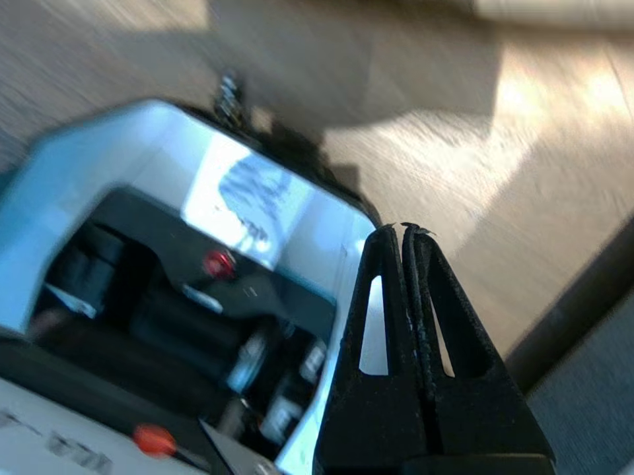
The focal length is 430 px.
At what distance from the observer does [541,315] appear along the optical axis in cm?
75.4

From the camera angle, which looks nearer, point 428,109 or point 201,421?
point 201,421

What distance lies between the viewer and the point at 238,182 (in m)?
0.50

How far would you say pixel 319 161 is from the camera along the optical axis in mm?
745

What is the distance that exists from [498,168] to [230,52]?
1.548ft

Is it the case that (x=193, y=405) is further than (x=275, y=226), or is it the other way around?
(x=275, y=226)

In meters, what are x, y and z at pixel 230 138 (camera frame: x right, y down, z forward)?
(-0.096, -0.111, 0.489)

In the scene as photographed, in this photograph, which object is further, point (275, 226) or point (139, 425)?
point (275, 226)

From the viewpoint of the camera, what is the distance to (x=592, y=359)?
59.7 cm

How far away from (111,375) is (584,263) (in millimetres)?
746

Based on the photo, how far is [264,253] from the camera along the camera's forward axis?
511 millimetres

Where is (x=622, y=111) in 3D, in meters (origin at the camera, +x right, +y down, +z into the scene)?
(0.504, -0.209, 0.661)

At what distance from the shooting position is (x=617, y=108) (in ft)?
2.17

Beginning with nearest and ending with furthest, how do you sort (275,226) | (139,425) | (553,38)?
(139,425) → (275,226) → (553,38)

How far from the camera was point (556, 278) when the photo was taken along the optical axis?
2.411 ft

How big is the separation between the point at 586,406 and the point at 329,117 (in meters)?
0.57

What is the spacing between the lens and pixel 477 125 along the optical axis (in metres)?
0.70

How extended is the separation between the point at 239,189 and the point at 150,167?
109 millimetres

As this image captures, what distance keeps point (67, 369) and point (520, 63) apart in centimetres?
72.7

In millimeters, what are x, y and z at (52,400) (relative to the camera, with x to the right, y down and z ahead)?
(-159, 98, 267)

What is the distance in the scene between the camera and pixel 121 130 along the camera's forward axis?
1.680 ft

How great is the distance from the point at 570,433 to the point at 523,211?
0.36 meters

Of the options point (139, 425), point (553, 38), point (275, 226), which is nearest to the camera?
point (139, 425)
